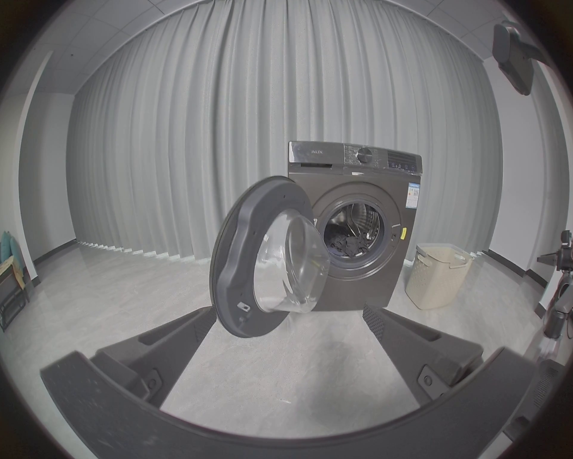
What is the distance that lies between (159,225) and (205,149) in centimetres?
88.2

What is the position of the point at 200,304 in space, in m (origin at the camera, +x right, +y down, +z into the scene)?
(-0.523, 0.456, 0.824)

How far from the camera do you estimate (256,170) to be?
1.069 meters

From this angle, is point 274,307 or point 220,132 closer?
point 274,307

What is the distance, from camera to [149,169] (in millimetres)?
1076

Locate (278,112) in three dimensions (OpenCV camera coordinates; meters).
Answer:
(-0.055, -0.836, 0.951)

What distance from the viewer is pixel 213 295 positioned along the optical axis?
9.86 inches

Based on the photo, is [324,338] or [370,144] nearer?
[324,338]

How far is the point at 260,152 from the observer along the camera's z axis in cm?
103.9

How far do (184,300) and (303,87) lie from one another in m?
1.667

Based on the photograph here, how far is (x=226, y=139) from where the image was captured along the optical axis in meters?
1.001

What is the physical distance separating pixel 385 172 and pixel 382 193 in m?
0.092

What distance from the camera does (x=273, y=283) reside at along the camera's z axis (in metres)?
0.322

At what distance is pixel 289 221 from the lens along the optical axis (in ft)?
1.196

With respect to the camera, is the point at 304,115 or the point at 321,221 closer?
the point at 321,221

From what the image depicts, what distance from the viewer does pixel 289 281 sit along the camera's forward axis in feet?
1.054

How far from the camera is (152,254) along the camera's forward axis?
134.3 cm

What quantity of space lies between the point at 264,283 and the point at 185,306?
0.808m

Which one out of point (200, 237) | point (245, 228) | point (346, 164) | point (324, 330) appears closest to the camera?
point (245, 228)

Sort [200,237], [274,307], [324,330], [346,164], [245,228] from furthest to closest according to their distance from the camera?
1. [200,237]
2. [324,330]
3. [346,164]
4. [274,307]
5. [245,228]

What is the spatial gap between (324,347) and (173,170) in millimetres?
1593

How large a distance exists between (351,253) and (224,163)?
41.51 inches

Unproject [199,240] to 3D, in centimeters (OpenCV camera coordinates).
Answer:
(-76.8, 9.7, 126.3)
